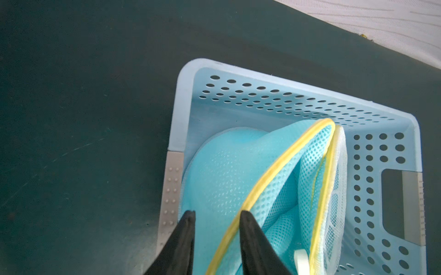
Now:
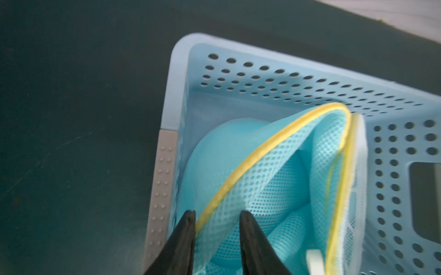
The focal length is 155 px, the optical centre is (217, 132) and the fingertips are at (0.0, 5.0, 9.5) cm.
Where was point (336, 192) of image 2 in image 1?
[319, 198]
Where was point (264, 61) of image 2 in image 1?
[261, 83]
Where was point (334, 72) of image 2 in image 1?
[322, 93]
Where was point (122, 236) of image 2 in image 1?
[122, 244]
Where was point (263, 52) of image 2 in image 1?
[262, 76]
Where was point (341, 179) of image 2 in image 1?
[323, 186]
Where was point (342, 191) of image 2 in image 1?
[324, 197]
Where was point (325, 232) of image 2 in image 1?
[310, 231]
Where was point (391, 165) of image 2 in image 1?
[367, 170]
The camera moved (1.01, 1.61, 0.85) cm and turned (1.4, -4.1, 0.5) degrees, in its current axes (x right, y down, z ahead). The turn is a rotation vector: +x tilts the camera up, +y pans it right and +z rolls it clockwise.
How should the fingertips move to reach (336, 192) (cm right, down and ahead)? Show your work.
In image 1: (319, 198)
Lens distortion: small, but non-square pixels can throw off triangulation
Estimated depth ≈ 11.8 cm
Right of the camera ≈ 9.1 cm
Down from the camera ≈ 4.3 cm
Offset = (right, down, depth) - fingertips = (9.1, 4.3, 11.8) - (0.0, 5.0, 9.5) = (9.1, -0.7, 2.3) cm
Is that point where the fingertips would close? no
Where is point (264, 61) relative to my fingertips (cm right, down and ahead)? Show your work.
In image 1: (261, 83)
Lens distortion: small
Without the rotation = (261, 83) rotated by (-1.4, 4.1, -0.5) degrees = (272, 86)
Disparity in y = 86 - 61 = 25 px
Pixels from centre = 86 - 132 = -46 px
Depth = (focal length · move down - pixels from centre · move ahead) / disparity = (155 · 1.61 - (-46) · 0.85) / 25 = (249.55 - (-39.1)) / 25 = 288.65 / 25 = 11.5 cm
Right of the camera ≈ 3.5 cm
Down from the camera ≈ -5.0 cm
Offset = (right, down, depth) - fingertips = (3.5, -5.0, 11.5) - (0.0, 5.0, 9.5) = (3.5, -10.0, 2.0) cm
Is that point where the fingertips would close? no
